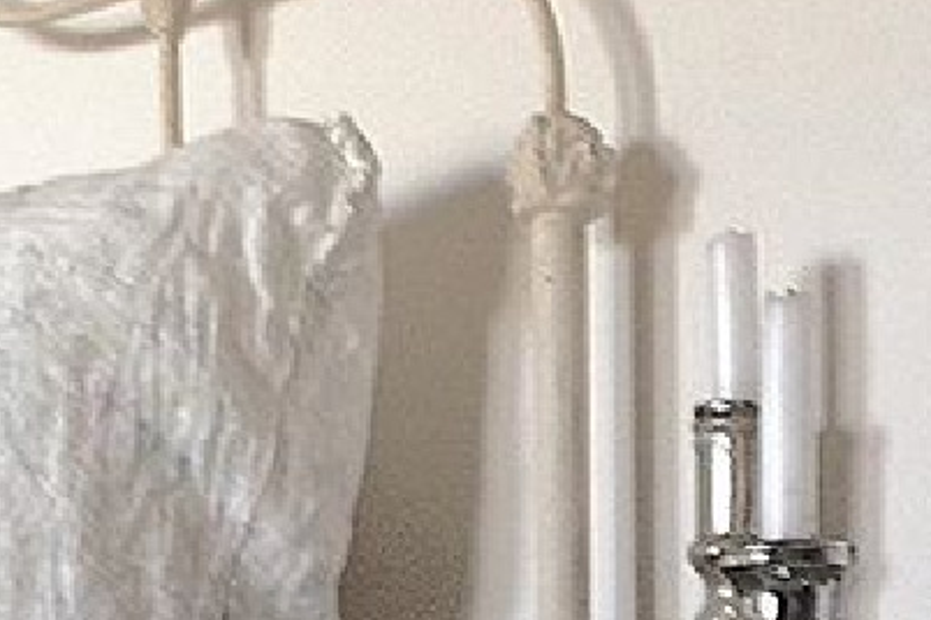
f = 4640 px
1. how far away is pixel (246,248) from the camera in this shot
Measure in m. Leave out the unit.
2.151
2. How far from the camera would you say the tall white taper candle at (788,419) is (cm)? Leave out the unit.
198.1
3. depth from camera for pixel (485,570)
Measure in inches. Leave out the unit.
89.2
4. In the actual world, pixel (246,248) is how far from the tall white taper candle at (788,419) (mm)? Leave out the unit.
311
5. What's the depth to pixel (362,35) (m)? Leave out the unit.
2.308
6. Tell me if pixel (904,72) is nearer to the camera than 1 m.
No
